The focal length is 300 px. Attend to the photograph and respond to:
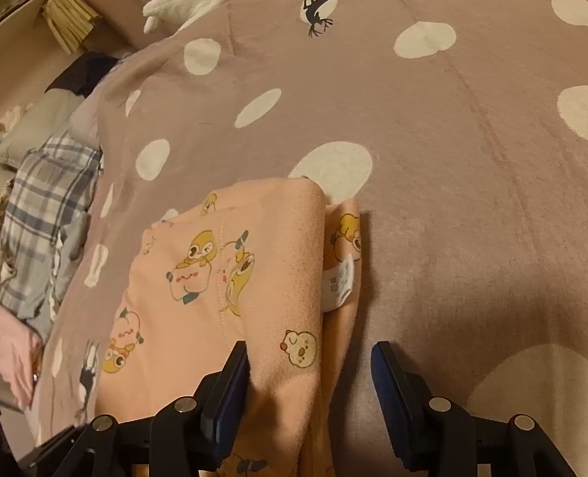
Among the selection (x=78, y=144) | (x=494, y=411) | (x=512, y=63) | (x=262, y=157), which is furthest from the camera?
(x=78, y=144)

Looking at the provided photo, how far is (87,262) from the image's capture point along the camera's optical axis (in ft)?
1.43

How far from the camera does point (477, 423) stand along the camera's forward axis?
6.1cm

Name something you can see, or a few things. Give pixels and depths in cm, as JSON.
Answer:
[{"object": "white care label", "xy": [342, 282], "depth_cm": 12.5}]

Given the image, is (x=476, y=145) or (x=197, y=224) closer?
(x=476, y=145)

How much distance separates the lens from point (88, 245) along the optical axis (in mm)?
492

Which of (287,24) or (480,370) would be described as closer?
(480,370)

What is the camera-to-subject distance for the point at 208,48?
0.38 meters

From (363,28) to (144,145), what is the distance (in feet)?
1.19

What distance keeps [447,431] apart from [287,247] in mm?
85

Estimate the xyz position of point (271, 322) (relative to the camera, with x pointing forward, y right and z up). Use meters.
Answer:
(0.103, -0.008, -0.030)

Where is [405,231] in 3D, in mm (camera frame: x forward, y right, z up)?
(136, 53, 4)

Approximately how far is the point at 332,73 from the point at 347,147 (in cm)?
13.1

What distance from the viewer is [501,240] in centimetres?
10.5

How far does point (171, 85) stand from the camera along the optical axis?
413mm

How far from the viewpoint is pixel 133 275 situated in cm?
20.6

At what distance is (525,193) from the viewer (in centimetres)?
10.7

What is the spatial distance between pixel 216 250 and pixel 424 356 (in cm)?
12.1
